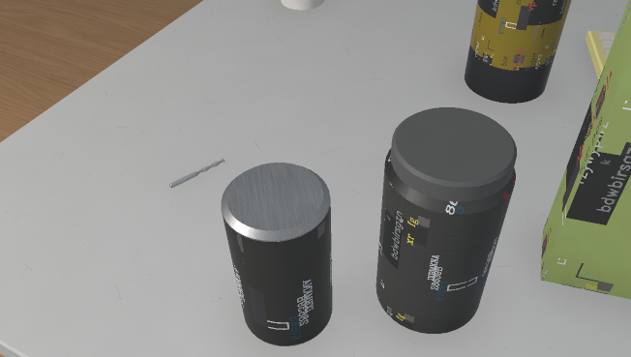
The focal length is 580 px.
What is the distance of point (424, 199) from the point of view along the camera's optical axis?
323 mm

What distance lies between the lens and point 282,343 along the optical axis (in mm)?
400

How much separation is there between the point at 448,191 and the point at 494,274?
0.544 ft

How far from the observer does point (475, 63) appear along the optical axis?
23.88 inches

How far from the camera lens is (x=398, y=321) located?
0.409 m

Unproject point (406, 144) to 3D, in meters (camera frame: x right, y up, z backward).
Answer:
(0.053, 0.020, -0.332)

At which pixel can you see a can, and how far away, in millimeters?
(281, 251), 330 millimeters

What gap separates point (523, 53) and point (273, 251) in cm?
36.8

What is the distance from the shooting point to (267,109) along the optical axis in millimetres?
613

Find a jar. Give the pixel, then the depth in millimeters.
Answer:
(441, 216), 321 millimeters

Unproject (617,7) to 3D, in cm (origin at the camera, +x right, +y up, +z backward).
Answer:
(39.5, 22.4, -75.3)

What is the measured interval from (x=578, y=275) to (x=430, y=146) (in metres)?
0.184

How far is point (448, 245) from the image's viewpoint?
336 millimetres

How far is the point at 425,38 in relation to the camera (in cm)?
71.0

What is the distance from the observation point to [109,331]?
1.380 feet

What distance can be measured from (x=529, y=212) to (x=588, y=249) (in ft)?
0.302

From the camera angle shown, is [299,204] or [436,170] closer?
[436,170]
